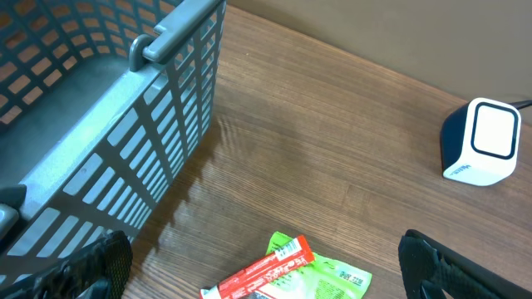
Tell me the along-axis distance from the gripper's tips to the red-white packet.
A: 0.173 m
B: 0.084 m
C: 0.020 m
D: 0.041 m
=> A
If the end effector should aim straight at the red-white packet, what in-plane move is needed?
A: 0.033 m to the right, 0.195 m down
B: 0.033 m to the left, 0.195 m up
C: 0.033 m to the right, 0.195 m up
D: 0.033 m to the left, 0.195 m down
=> A
